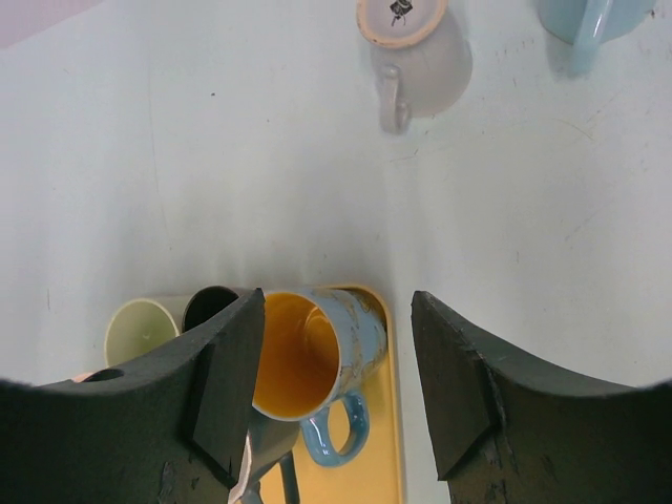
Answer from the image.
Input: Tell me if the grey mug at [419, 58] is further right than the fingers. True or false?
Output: true
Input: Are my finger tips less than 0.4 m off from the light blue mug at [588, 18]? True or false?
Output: true
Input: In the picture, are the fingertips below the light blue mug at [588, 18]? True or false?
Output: true
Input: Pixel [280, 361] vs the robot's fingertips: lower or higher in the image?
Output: lower
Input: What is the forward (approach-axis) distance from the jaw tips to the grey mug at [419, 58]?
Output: 22.3 cm
